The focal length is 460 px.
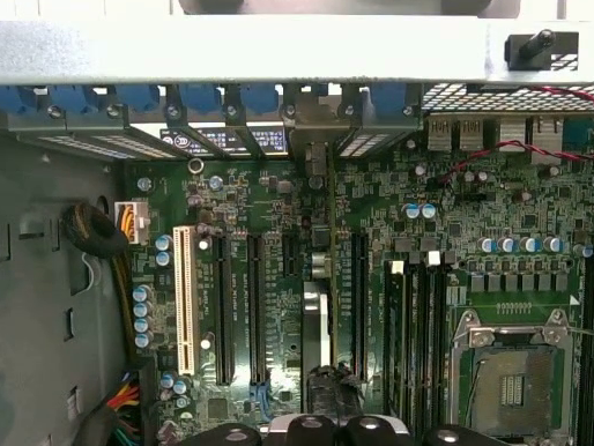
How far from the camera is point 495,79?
12.0 cm

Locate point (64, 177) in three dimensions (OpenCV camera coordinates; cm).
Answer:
(-10.8, -2.1, 21.4)

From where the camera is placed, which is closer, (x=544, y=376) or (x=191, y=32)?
(x=191, y=32)

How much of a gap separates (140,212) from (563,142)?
0.810ft

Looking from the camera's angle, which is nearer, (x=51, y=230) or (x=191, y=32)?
(x=191, y=32)

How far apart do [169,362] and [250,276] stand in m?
0.07

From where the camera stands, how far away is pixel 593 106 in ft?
0.74

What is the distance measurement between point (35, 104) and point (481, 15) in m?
0.25

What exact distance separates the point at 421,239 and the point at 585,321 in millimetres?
117

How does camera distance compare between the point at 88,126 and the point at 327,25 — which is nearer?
the point at 327,25

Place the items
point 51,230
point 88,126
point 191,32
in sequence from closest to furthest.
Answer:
point 191,32 → point 88,126 → point 51,230

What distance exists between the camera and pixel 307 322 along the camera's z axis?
202 millimetres

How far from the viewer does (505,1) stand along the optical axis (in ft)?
0.93

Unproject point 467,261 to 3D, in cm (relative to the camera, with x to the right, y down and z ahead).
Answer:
(10.3, 2.3, 27.1)

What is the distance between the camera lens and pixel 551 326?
0.27 m

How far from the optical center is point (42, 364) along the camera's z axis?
0.19 meters

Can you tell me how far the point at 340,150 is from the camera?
9.23 inches

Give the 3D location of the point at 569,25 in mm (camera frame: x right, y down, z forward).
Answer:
(72, -52, 119)

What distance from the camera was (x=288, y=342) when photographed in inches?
10.73

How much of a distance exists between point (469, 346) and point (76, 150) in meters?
0.24

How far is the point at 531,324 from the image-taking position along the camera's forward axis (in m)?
0.27

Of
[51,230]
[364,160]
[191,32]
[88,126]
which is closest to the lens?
[191,32]

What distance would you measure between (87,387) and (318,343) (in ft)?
0.40
